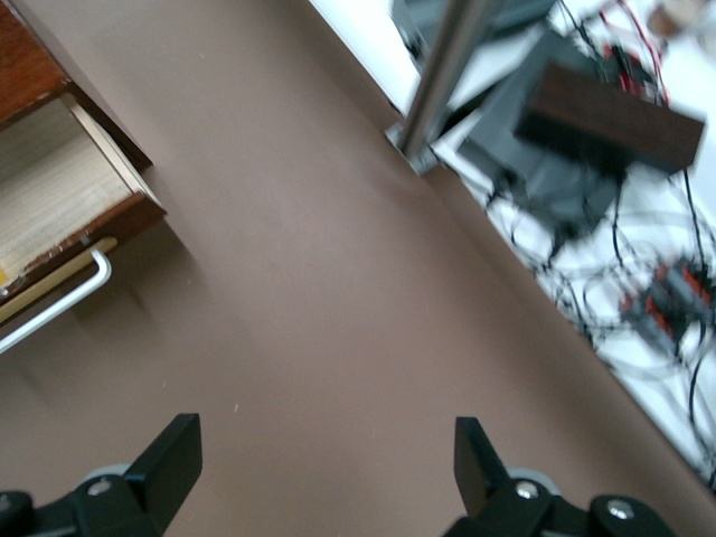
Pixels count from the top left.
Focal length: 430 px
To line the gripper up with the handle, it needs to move 26.4 cm left.
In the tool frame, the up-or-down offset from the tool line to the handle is 1.6 cm up.
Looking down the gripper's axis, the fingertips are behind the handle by 30.2 cm.
